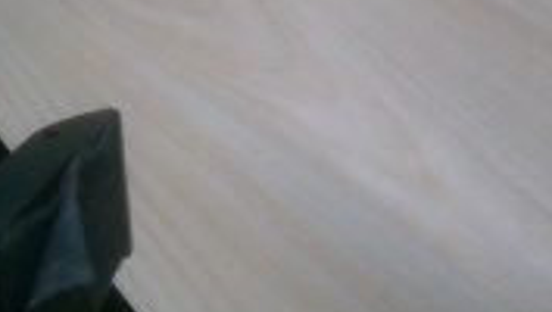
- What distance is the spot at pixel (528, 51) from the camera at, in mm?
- 155 mm
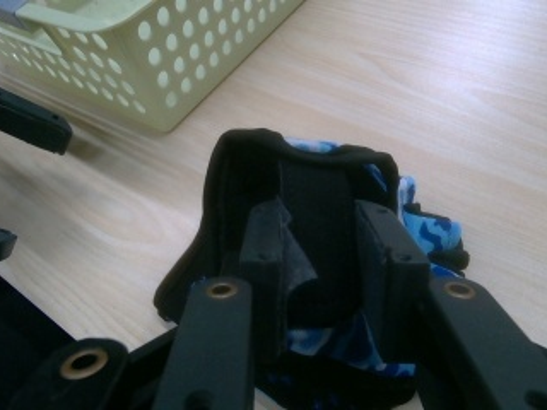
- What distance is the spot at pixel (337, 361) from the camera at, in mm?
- 94 mm
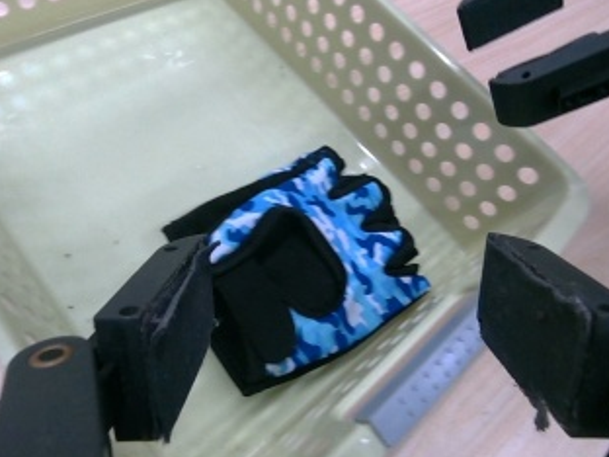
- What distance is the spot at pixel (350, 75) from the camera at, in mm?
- 249 mm
